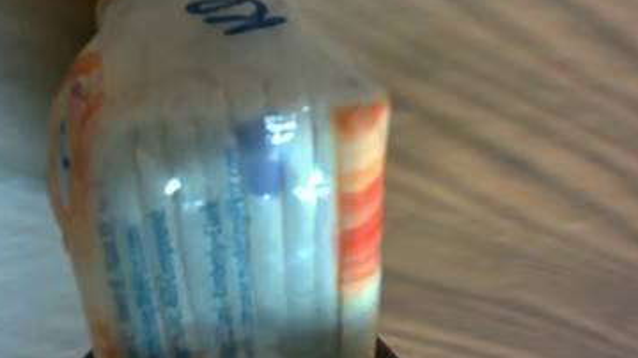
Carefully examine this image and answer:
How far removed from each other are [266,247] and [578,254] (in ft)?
0.371

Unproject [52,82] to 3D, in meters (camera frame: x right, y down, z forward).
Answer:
(-0.041, -0.015, 0.083)

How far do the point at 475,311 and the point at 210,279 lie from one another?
0.340ft

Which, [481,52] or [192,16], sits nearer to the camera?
[192,16]

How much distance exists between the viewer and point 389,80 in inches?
4.12

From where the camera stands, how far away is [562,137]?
0.416 feet

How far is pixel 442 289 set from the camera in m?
0.139

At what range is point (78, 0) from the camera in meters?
0.079

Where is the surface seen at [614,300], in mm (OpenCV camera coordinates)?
(75, 31, 163)

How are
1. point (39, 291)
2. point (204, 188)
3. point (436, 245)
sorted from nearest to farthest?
point (204, 188)
point (39, 291)
point (436, 245)

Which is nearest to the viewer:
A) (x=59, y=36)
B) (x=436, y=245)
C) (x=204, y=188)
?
(x=204, y=188)

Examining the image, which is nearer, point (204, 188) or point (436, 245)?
point (204, 188)

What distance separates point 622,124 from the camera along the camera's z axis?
0.131 meters

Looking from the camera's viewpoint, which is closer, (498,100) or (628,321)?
(498,100)

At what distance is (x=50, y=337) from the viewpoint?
109mm

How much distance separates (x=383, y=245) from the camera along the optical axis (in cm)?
12.6

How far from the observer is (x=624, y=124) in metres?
0.131

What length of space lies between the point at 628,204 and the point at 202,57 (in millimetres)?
121

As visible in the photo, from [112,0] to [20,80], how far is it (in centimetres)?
2.0

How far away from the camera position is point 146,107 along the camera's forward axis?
52 mm

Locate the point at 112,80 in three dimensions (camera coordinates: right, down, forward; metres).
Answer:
(-0.021, -0.010, 0.055)

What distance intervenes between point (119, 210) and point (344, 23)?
0.185 ft
